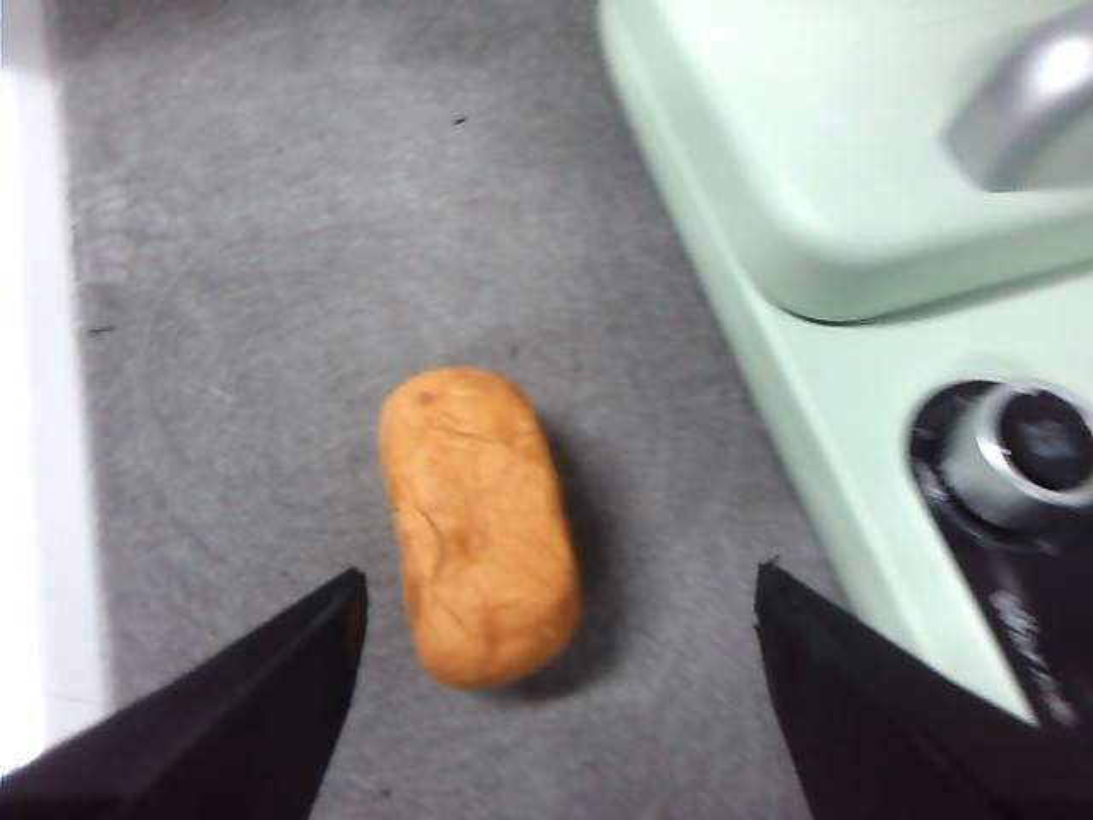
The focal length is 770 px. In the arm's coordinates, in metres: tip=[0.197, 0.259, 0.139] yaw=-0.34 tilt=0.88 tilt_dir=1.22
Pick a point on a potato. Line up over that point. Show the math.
Potato: pixel (490, 585)
Going straight down, the gripper lands at: (550, 703)
Gap right in the picture ≈ -0.017 m
Gap up in the picture ≈ 0.022 m
Picture right, in the arm's axes = (cos(yaw), sin(yaw)) = (cos(-0.34), sin(-0.34)) = (0.943, -0.333)
Picture up, in the arm's axes = (-sin(yaw), cos(yaw)) = (0.333, 0.943)
Move = gap right * picture right + gap up * picture up = -0.017 * (0.943, -0.333) + 0.022 * (0.333, 0.943) = (-0.009, 0.026) m
Goal = tip + move = (0.197, 0.259) + (-0.009, 0.026) = (0.188, 0.285) m
Length of the move = sqrt((-0.009)^2 + 0.026^2) = 0.028 m
Lined up before moving (within 0.02 m)? 0.028 >= 0.02, so no
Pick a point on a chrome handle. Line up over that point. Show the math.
Chrome handle: pixel (1037, 93)
Going straight down, the gripper lands at: (550, 703)
Gap right in the picture ≈ 0.109 m
Gap up in the picture ≈ 0.120 m
Picture right, in the arm's axes = (cos(yaw), sin(yaw)) = (cos(-0.34), sin(-0.34)) = (0.943, -0.333)
Picture up, in the arm's axes = (-sin(yaw), cos(yaw)) = (0.333, 0.943)
Move = gap right * picture right + gap up * picture up = 0.109 * (0.943, -0.333) + 0.120 * (0.333, 0.943) = (0.143, 0.077) m
Goal = tip + move = (0.197, 0.259) + (0.143, 0.077) = (0.340, 0.336) m
Length of the move = sqrt(0.143^2 + 0.077^2) = 0.162 m
Lined up before moving (within 0.02 m)? 0.162 >= 0.02, so no
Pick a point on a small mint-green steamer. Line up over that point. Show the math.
Small mint-green steamer: pixel (882, 212)
Going straight down, the gripper lands at: (550, 703)
Gap right in the picture ≈ 0.081 m
Gap up in the picture ≈ 0.107 m
Picture right, in the arm's axes = (cos(yaw), sin(yaw)) = (cos(-0.34), sin(-0.34)) = (0.943, -0.333)
Picture up, in the arm's axes = (-sin(yaw), cos(yaw)) = (0.333, 0.943)
Move = gap right * picture right + gap up * picture up = 0.081 * (0.943, -0.333) + 0.107 * (0.333, 0.943) = (0.112, 0.074) m
Goal = tip + move = (0.197, 0.259) + (0.112, 0.074) = (0.309, 0.333) m
Length of the move = sqrt(0.112^2 + 0.074^2) = 0.134 m
Lined up before moving (within 0.02 m)? 0.134 >= 0.02, so no
